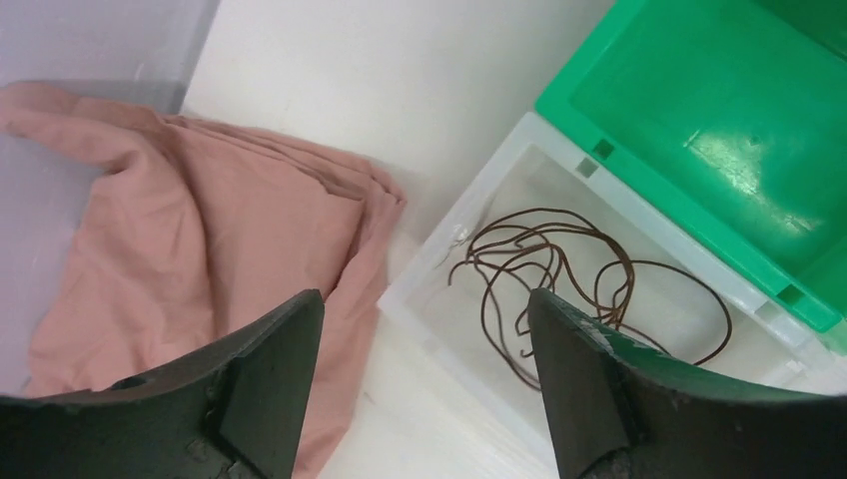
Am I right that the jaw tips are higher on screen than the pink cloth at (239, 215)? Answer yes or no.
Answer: No
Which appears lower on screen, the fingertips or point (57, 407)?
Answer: Point (57, 407)
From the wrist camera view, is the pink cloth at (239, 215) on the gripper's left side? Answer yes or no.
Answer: Yes
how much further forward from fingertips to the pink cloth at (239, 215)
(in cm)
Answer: 14.2
